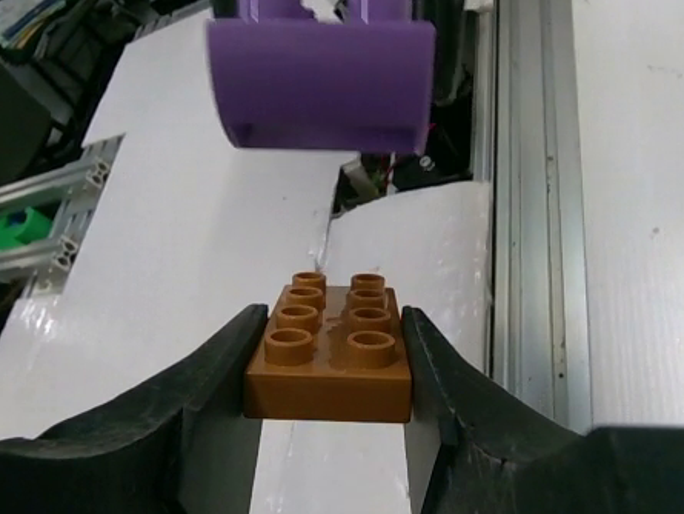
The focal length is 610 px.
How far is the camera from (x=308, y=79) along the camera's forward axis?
0.082m

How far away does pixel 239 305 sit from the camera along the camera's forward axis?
1.799 ft

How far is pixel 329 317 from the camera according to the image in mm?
144

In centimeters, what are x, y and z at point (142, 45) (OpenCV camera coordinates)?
(-30.8, -32.6, 92.5)

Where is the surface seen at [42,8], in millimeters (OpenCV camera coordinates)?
(-1162, -963, 2323)

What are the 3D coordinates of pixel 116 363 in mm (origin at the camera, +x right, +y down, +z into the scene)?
(-221, 104, 596)

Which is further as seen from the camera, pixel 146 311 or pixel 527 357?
pixel 146 311

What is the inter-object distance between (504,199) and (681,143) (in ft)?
0.419

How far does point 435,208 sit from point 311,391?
1.237 ft

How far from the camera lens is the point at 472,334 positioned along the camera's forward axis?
41.3cm

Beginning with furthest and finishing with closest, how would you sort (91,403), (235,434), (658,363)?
(91,403)
(658,363)
(235,434)

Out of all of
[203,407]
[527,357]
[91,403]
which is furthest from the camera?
[91,403]

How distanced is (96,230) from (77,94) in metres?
2.085

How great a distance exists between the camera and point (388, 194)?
51.8 cm

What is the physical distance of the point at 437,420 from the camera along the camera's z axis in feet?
0.263

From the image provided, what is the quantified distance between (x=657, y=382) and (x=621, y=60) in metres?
0.261

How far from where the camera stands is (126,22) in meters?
2.563

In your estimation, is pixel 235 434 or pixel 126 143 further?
pixel 126 143

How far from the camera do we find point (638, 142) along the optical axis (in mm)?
425

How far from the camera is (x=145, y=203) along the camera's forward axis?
705mm

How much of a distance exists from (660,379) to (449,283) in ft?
0.496

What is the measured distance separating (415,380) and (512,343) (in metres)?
0.320

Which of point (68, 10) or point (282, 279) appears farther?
point (68, 10)
